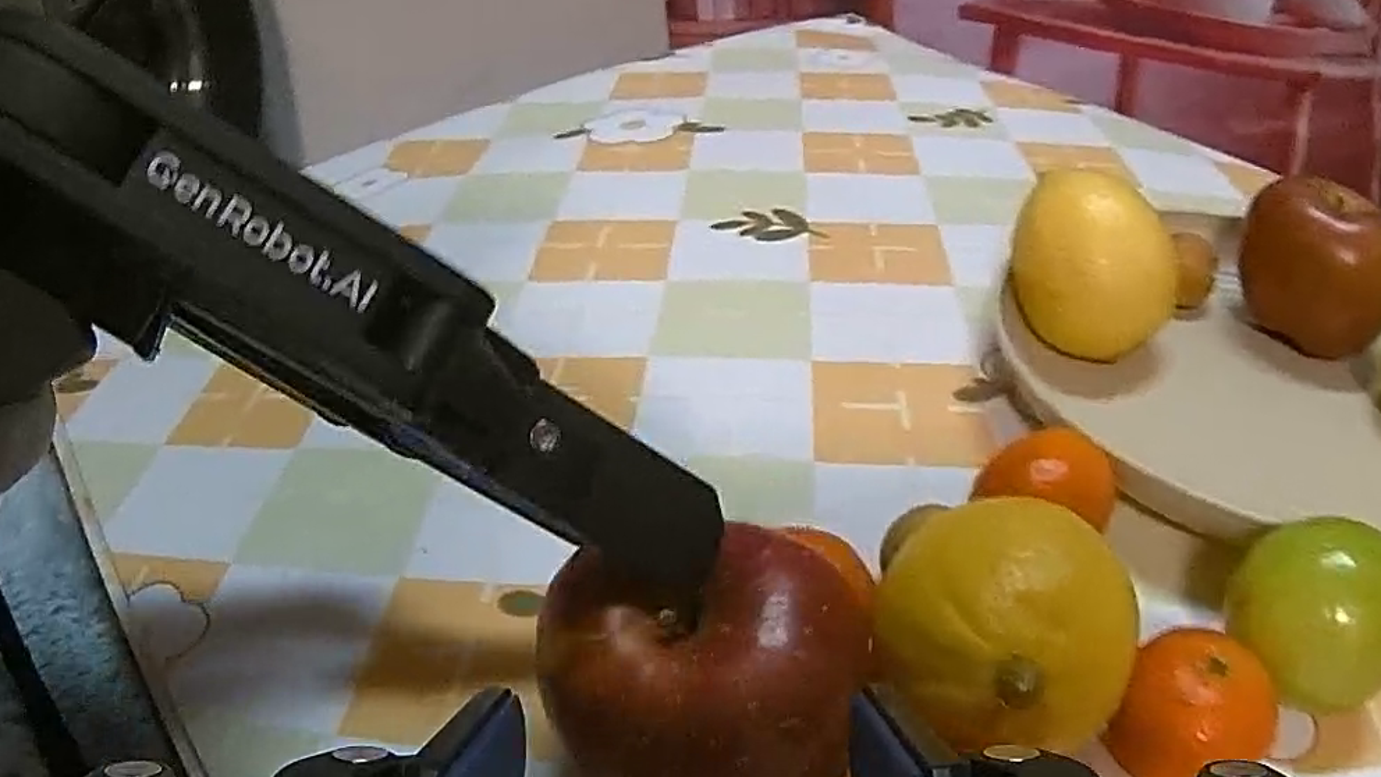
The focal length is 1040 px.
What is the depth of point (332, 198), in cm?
12.2
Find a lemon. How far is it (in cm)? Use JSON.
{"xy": [1001, 610], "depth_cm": 16.7}
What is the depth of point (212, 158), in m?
0.115
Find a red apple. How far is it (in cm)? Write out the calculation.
Location: (716, 717)
Endpoints: (549, 716), (868, 660)
Size in pixels = sqrt((868 - 549)^2 + (716 - 660)^2) = 324 px
True size ≈ 5.8 cm
Distance = focal length * true size / size in pixels = 1040 * 5.8 / 324 = 18.6 cm
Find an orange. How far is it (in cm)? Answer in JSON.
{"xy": [1055, 465], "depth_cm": 24.2}
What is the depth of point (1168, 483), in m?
0.241
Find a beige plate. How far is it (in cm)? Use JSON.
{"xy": [1234, 435], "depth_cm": 29.2}
